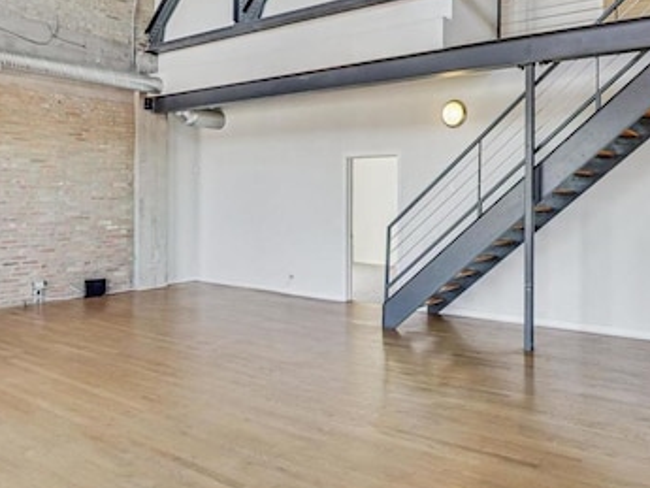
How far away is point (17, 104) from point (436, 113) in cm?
527

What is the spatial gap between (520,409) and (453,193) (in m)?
3.18

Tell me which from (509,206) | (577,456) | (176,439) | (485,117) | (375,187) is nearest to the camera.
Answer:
(577,456)

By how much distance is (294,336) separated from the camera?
6.02 metres

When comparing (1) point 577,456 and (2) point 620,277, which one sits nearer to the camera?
(1) point 577,456

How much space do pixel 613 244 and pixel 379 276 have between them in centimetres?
508

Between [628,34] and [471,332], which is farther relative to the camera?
[471,332]

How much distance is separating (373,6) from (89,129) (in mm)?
4621

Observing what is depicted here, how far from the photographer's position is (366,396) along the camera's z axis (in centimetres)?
419

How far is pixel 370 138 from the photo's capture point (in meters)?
7.24

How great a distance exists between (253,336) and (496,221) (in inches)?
106

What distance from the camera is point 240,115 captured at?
895 centimetres

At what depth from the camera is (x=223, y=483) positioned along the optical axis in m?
3.13

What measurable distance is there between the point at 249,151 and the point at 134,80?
1789 millimetres

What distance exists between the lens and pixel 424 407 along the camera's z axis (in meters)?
3.90

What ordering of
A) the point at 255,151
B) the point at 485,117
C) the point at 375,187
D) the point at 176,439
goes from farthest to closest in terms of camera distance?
the point at 375,187 > the point at 255,151 > the point at 485,117 > the point at 176,439

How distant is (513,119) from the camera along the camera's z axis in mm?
5808

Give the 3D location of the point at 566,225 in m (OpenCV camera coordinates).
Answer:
(2.50, -0.19, 5.57)

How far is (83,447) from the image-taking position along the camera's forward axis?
3701 millimetres

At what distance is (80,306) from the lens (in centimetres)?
803

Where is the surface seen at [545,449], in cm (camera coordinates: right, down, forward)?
(125, 115, 317)

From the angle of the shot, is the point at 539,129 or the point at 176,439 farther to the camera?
the point at 539,129

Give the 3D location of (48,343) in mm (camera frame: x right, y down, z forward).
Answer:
(-2540, 902, 6161)
